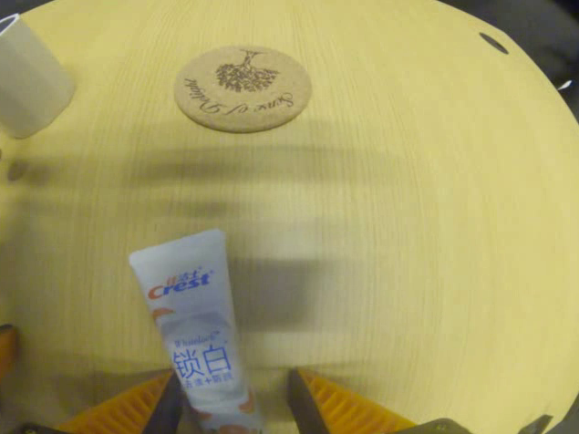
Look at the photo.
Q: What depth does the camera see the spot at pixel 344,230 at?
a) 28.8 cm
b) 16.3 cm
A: b
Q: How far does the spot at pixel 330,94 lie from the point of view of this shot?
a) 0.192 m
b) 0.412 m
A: a
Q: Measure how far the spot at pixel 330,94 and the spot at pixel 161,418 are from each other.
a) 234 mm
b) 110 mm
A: a
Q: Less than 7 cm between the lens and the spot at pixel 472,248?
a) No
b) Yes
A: a
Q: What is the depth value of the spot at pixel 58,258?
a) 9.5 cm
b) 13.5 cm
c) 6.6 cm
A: b
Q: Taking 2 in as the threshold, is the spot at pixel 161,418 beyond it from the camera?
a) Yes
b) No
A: a
